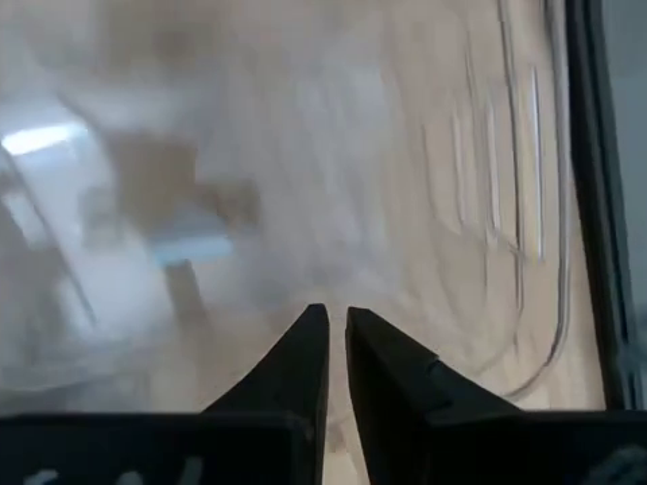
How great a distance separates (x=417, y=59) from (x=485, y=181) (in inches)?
4.21

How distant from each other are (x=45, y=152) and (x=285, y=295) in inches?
6.55

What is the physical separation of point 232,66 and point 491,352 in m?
0.30

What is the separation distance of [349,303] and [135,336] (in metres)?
0.15

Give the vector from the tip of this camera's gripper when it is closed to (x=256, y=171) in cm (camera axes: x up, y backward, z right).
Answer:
(6.4, -16.5, -4.7)

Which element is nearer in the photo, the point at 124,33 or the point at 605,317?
the point at 124,33

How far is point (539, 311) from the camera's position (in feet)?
1.28

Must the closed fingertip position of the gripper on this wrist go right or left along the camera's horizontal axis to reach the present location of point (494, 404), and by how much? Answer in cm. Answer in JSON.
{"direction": "right", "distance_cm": 1.9}

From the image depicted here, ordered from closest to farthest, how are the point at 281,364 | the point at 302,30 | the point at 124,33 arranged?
the point at 281,364, the point at 124,33, the point at 302,30

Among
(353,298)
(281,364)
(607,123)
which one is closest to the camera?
(281,364)

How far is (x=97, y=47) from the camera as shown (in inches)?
9.13

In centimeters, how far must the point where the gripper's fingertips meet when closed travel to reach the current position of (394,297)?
22.5

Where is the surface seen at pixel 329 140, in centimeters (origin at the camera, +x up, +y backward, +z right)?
(6.7, -28.9, 0.4)

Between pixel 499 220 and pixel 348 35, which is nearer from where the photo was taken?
pixel 348 35

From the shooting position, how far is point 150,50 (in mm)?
241

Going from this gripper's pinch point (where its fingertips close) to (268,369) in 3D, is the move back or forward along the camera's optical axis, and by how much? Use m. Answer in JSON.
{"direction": "back", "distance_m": 0.040}

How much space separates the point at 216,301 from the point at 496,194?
230 mm

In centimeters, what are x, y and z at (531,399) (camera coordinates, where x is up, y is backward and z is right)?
(-14.5, -40.8, 19.1)

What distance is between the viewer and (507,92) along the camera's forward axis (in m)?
0.34

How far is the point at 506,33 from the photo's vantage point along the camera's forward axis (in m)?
0.33

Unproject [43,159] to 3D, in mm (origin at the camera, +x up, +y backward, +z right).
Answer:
(46, -232, -155)

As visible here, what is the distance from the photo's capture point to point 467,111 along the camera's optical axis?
327 millimetres

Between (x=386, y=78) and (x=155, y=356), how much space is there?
237 millimetres

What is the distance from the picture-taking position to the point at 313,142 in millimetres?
285

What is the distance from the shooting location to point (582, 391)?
42.9 centimetres

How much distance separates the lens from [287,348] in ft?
0.26

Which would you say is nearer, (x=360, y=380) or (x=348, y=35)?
(x=360, y=380)
